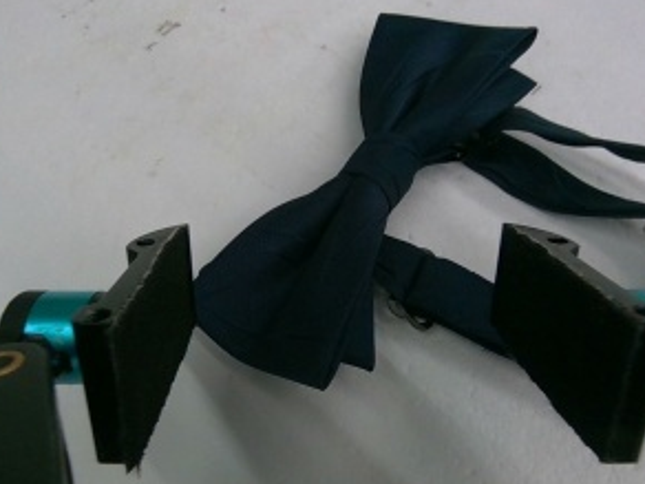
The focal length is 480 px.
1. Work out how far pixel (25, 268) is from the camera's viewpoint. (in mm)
136 mm or so.
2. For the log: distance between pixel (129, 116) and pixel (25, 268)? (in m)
That's roughly 0.058 m.
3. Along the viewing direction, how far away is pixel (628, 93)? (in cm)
Depth: 15.8 cm.
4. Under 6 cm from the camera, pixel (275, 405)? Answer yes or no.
No.
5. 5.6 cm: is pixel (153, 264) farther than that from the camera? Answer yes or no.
Yes.
